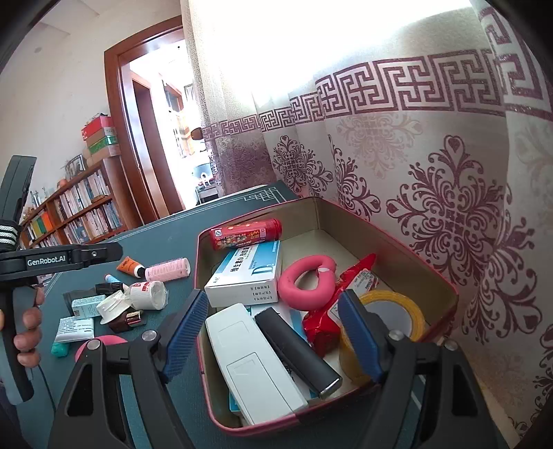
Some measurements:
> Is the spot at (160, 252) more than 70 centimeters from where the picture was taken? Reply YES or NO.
NO.
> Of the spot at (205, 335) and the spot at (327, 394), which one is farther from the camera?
spot at (205, 335)
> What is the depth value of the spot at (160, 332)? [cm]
7.3
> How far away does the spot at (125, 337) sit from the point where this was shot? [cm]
20.0
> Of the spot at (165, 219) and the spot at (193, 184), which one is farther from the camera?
spot at (193, 184)
